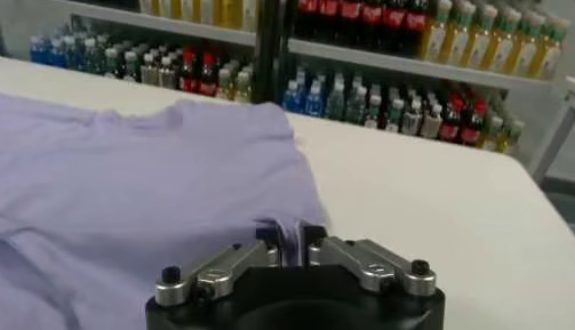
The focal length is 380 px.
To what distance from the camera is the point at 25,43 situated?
146.5 centimetres

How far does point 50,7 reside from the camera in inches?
52.63

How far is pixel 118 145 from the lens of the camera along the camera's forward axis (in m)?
0.411

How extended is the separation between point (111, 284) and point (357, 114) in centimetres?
119.0

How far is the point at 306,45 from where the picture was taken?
1257 mm

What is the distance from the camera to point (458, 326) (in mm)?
268

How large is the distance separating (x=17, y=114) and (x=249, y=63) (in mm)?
1131

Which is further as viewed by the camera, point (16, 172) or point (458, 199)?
point (458, 199)

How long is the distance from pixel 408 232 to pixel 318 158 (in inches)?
5.75

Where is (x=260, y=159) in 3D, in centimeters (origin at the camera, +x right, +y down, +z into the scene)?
(-3.0, -0.6, 41.4)

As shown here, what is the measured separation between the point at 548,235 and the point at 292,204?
0.873 ft

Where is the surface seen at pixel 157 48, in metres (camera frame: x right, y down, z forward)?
(-0.526, -0.470, 1.554)

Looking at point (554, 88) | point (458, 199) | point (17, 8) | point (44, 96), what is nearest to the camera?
point (458, 199)

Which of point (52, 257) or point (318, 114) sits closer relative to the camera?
point (52, 257)

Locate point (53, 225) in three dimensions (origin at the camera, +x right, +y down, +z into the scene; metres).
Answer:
(-0.181, 0.047, 0.294)

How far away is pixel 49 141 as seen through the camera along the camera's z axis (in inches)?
16.09

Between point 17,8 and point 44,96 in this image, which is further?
point 17,8

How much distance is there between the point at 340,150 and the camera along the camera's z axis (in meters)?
0.480

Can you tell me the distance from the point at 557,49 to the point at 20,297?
146.8 cm

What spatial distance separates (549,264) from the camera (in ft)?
1.109

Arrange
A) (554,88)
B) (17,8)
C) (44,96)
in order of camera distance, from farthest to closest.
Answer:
(17,8), (554,88), (44,96)

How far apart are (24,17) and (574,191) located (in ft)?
9.195

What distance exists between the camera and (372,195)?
1.310 feet
